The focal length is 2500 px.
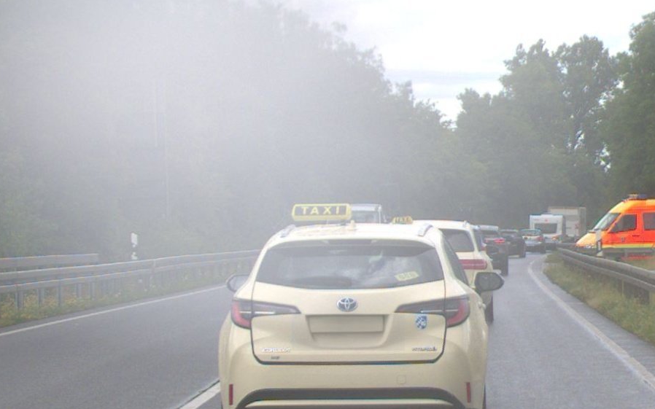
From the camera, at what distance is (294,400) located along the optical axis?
15625 mm

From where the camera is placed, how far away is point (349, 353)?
15454 mm

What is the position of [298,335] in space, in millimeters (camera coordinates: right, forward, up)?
(-180, 15502, -802)

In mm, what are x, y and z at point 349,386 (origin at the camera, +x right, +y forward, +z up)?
(138, 15399, -1110)

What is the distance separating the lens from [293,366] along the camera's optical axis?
1543cm

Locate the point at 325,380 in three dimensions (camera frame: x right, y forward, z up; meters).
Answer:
(-0.01, 15.45, -1.08)

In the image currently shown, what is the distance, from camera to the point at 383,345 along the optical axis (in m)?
15.5

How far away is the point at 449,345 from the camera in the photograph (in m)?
15.5

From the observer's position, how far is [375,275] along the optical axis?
1621 cm

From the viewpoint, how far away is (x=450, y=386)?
15395mm

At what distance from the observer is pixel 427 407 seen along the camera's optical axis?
15409 mm

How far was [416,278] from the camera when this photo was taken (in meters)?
15.6
